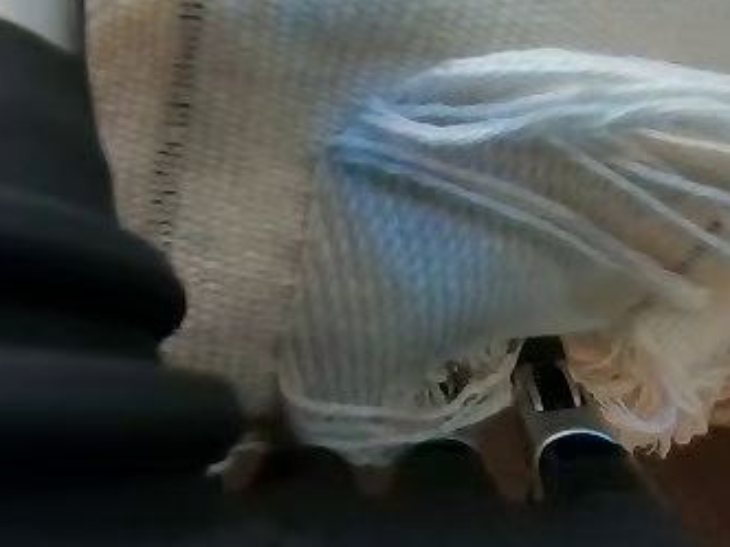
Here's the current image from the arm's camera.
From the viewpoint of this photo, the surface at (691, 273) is 0.10 m away.
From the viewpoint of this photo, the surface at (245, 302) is 0.10 m away.
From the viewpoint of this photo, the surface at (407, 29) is 0.09 m away.
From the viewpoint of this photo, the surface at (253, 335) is 0.10 m away.
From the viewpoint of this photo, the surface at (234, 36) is 0.09 m away.
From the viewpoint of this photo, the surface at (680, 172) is 0.09 m away.
